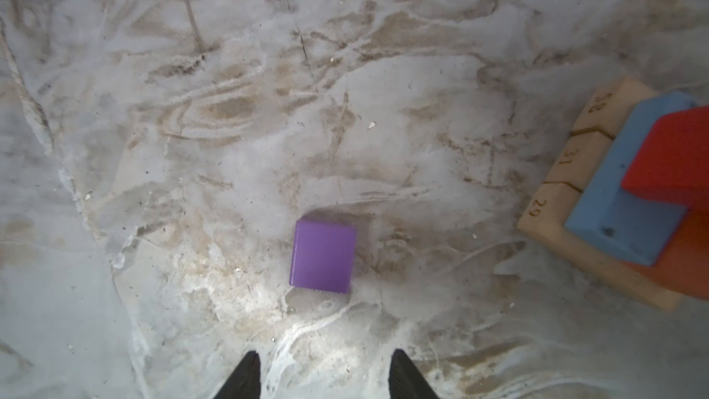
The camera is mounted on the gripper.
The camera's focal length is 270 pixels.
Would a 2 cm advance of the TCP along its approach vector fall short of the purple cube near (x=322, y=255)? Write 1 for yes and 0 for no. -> 1
